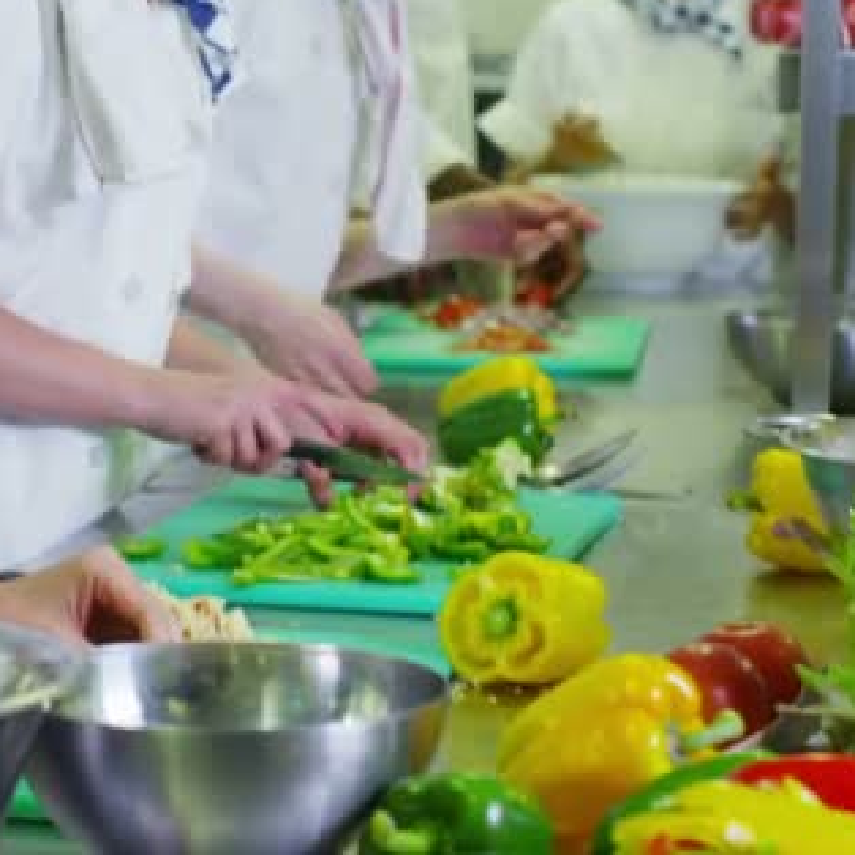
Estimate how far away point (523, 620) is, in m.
1.763
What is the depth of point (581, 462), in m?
2.609
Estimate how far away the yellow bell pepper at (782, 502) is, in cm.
216.0
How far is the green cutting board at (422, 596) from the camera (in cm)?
226.4
